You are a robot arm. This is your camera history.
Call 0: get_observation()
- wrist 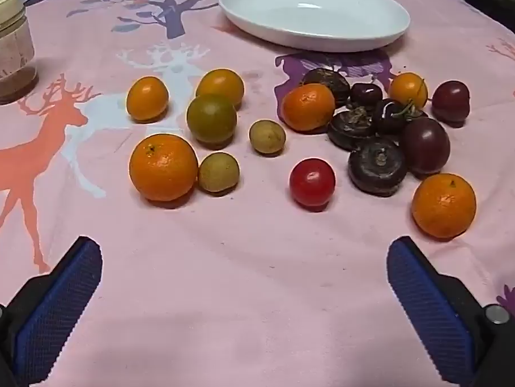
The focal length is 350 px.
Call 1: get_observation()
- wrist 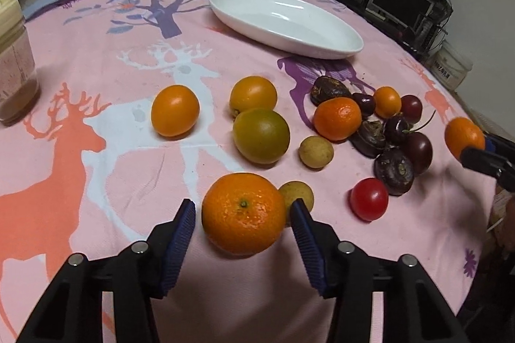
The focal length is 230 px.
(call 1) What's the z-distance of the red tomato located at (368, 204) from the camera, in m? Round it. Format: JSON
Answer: {"value_m": 0.13}
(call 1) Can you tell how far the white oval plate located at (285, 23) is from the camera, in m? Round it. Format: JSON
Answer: {"value_m": 0.33}
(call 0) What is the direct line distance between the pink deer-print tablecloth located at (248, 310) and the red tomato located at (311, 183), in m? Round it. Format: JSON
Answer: {"value_m": 0.09}
